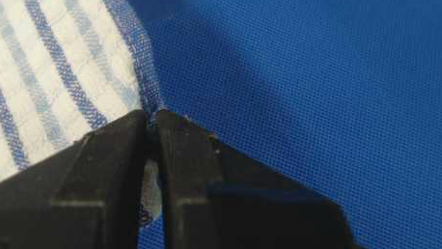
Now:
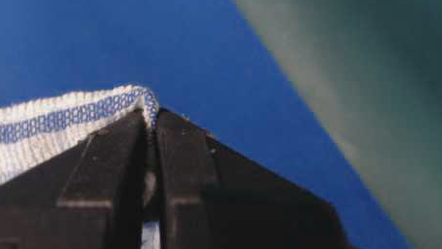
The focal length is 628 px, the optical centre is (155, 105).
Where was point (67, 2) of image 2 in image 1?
out of view
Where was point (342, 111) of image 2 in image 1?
out of view
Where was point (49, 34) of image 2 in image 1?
out of view
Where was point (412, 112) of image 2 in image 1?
out of view
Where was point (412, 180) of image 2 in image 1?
out of view
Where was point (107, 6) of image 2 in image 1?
out of view
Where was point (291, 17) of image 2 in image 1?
out of view
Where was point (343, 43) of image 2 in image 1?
out of view
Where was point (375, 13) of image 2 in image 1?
out of view
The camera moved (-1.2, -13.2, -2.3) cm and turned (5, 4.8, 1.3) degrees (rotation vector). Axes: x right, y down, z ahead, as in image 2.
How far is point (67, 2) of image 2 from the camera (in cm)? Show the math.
In image 1: out of view, so can't triangulate
Estimated depth ≈ 38.7 cm
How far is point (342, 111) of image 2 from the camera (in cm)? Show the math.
In image 1: out of view, so can't triangulate
Estimated depth ≈ 34.0 cm
